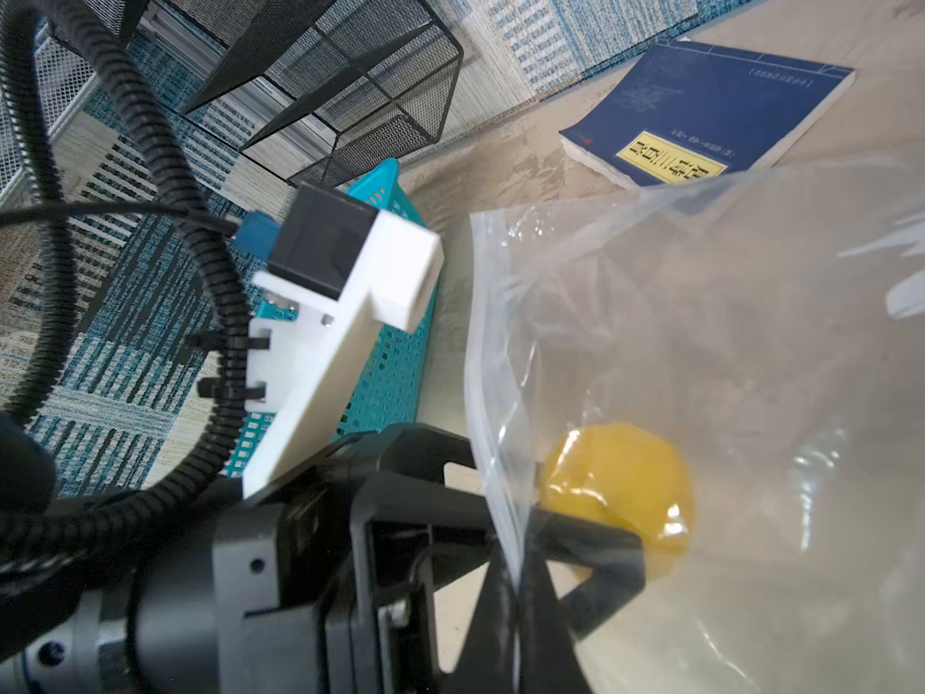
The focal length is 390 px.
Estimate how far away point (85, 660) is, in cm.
9.5
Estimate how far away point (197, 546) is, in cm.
10.7
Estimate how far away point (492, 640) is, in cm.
6.5
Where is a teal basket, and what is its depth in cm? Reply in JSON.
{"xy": [385, 396], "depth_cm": 36.4}
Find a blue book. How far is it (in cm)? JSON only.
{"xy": [709, 109], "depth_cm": 30.1}
